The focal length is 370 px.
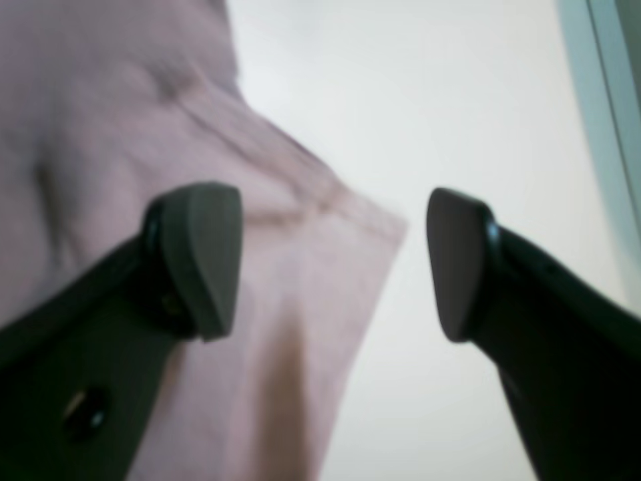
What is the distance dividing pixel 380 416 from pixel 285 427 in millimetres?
57

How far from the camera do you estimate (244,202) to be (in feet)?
0.554

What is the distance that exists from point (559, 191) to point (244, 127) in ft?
0.885

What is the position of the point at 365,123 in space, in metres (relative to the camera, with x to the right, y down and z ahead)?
(0.025, -0.065, 0.204)

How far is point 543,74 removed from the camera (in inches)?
11.57

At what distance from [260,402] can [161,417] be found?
4.2 cm

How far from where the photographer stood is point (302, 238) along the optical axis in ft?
0.599

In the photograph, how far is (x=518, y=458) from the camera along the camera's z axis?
261 millimetres

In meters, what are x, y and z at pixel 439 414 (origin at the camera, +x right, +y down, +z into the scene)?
(0.074, 0.108, 0.223)

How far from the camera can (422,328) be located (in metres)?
0.219

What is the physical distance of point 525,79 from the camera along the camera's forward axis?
11.05 inches

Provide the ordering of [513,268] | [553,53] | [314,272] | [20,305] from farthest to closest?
[553,53] > [314,272] > [20,305] > [513,268]

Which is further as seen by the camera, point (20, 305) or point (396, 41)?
point (396, 41)

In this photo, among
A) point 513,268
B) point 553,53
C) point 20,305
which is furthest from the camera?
point 553,53

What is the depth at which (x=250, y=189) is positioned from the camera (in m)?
0.171

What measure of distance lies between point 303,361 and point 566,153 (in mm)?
287

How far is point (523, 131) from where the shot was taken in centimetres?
27.6

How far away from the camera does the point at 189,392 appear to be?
0.155 metres

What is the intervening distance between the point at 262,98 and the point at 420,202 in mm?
110

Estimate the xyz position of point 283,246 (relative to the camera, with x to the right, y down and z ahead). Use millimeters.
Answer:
(-18, 3, 178)

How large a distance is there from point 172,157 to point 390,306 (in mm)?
136

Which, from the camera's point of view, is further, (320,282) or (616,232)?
(616,232)

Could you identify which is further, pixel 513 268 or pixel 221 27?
pixel 221 27
